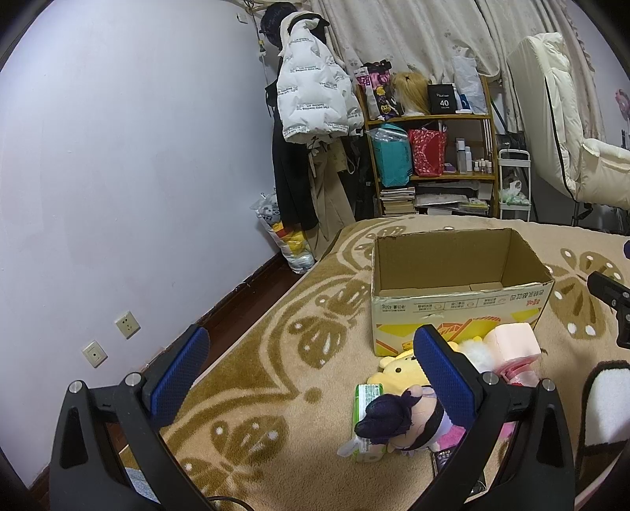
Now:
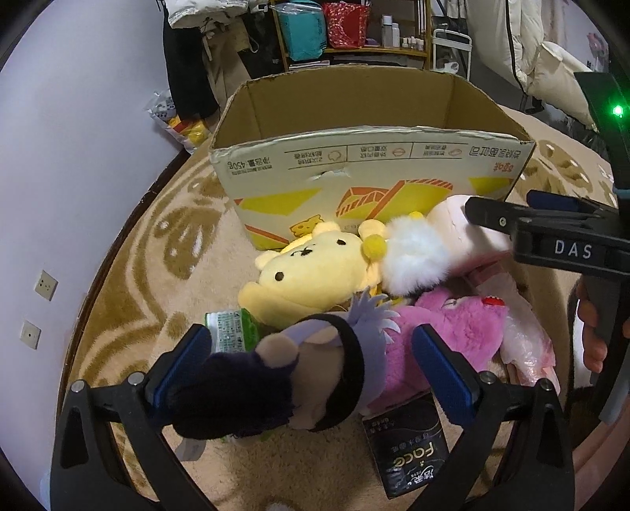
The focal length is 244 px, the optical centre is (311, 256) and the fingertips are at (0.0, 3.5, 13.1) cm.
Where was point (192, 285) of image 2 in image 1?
[326, 372]
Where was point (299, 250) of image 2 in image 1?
[409, 357]
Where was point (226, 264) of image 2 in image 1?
[353, 362]
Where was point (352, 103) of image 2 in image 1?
[444, 257]
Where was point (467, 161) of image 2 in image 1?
[509, 304]
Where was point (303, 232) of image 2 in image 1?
[409, 347]
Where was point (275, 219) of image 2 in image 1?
[395, 338]
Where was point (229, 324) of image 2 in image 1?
[372, 391]
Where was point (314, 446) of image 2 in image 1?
[398, 474]
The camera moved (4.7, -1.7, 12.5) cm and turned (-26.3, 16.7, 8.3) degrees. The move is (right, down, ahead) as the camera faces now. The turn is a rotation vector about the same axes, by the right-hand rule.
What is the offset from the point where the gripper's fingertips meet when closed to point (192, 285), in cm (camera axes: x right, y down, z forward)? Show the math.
Match in image 1: (326, 372)
Lens distortion: too large to triangulate
Depth by eye ≈ 20.1 cm
Right of the camera ≈ -10.8 cm
Down from the camera ≈ 2.6 cm
Offset = (right, down, depth) - fingertips = (-10.8, 2.6, 20.1) - (0.0, 3.5, 13.1) = (-10.8, -0.9, 7.0) cm
Would the fingertips close on that exact spot? no
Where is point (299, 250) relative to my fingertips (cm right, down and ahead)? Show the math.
Match in image 1: (409, 357)
Lens distortion: too large to triangulate
Depth by eye ≈ 16.1 cm
Right of the camera = (x - centre x) * depth / focal length = (299 - 311) * 16.1 / 244 = -0.8 cm
Down from the camera = (y - centre y) * depth / focal length = (250 - 256) * 16.1 / 244 = -0.4 cm
Offset = (right, down, depth) - fingertips = (-0.8, -0.4, 16.1) - (0.0, 3.5, 13.1) = (-0.8, -3.9, 3.0) cm
Would the fingertips close on that exact spot? no
